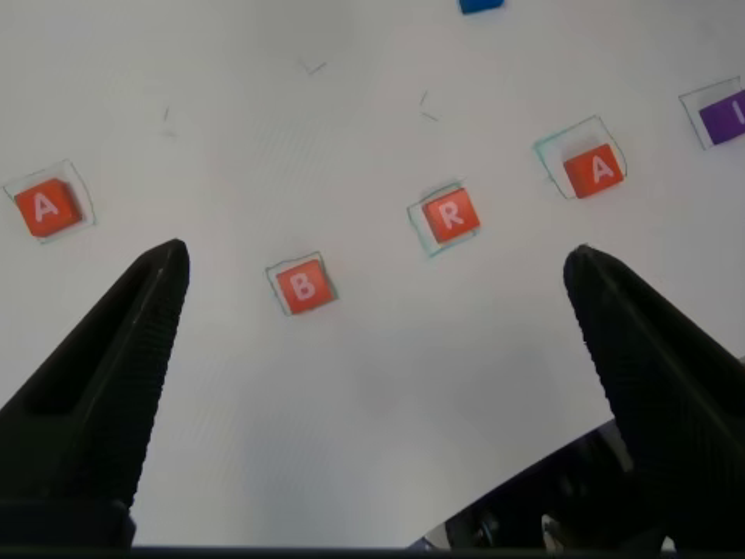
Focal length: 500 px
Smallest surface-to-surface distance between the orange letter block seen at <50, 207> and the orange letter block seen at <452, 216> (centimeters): 23.5
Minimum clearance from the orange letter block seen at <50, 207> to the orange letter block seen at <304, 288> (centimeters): 13.9
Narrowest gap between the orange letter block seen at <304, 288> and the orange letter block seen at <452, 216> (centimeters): 7.9
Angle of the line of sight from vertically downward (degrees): 8
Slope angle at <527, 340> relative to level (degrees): 0
